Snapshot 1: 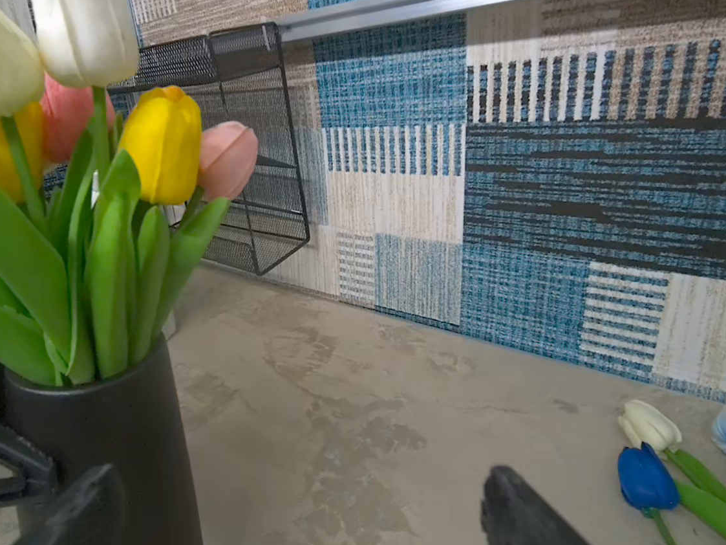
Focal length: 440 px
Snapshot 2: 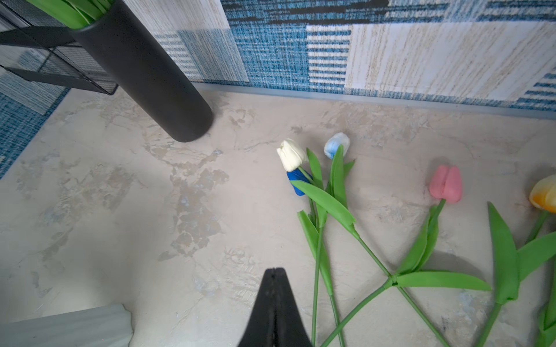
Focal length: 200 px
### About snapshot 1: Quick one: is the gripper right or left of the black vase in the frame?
Right

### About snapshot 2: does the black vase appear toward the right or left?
Left

